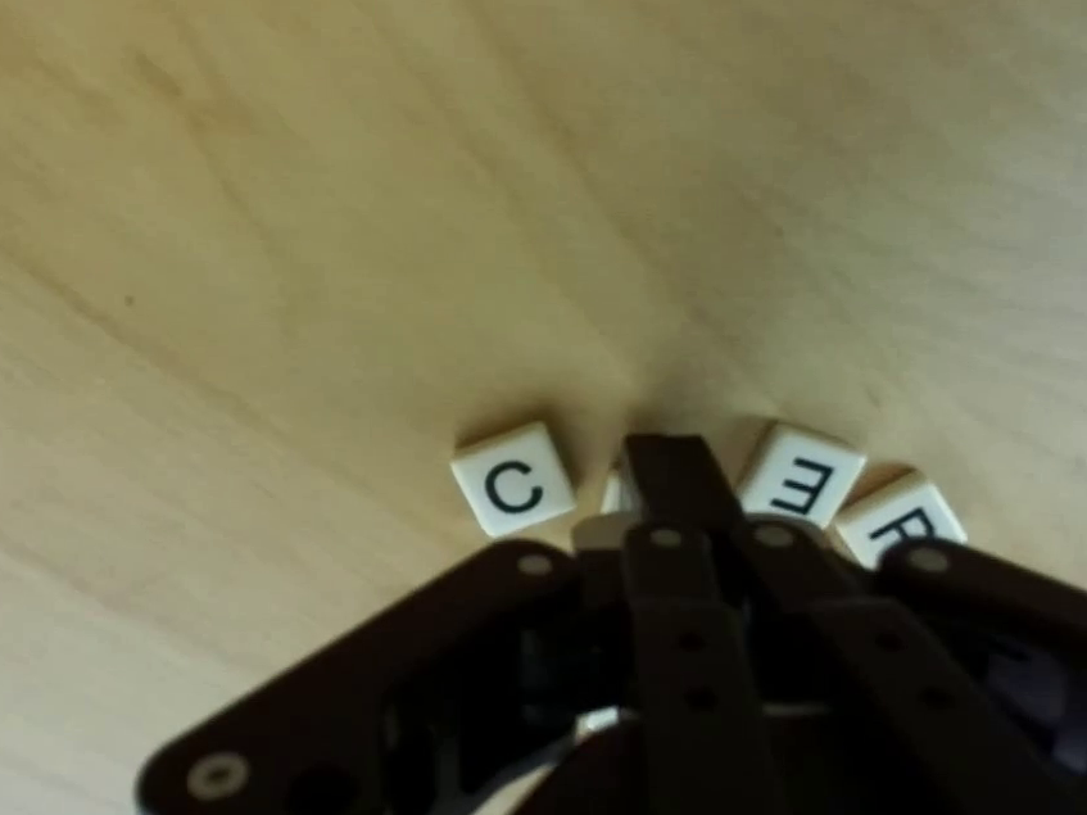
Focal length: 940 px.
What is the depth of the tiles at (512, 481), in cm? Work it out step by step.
Physical size ≈ 1.9 cm
Opposite edges: (466, 499), (561, 463)
Size in the image = √((561 − 466)² + (499 − 463)²) = 102 px
Distance from the camera = focal length × physical size / size in the image = 940 × 1.9 / 102 = 17.5 cm
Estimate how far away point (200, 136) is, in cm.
14.5
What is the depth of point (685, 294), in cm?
15.9
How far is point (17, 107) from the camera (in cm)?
14.3
